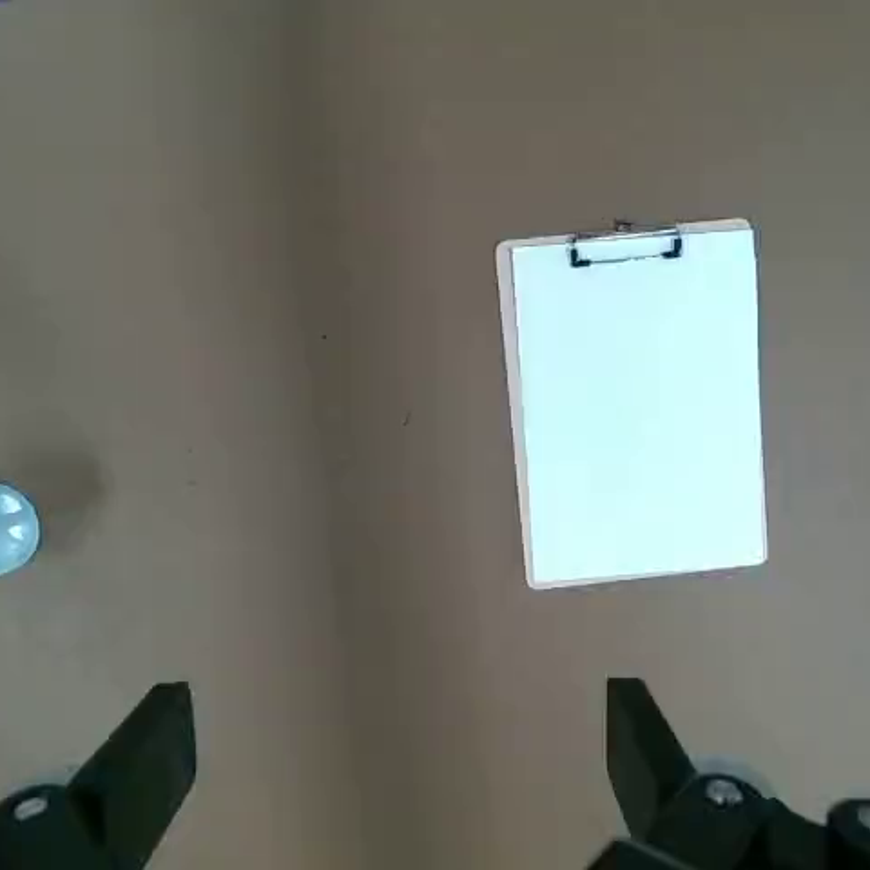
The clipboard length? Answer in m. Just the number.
0.313

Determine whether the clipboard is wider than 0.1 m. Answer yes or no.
yes

